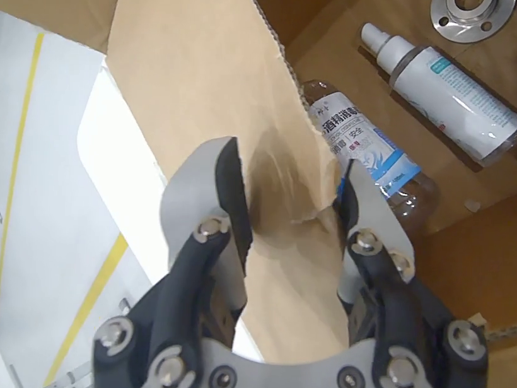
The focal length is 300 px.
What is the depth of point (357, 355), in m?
0.06
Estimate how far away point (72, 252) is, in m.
2.10
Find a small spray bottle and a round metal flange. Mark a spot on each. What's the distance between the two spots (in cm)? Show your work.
Small spray bottle: at (464, 99), depth ~ 20.3 cm
Round metal flange: at (473, 4), depth ~ 22.2 cm
Offset in the image plane ~ 8.0 cm
Depth offset = 22.2 - 20.3 = 1.9 cm
Distance = sqrt(offset in the image plane**2 + depth offset**2) = sqrt(8.0**2 + 1.9**2) = 8.2 cm
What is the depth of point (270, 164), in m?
0.13
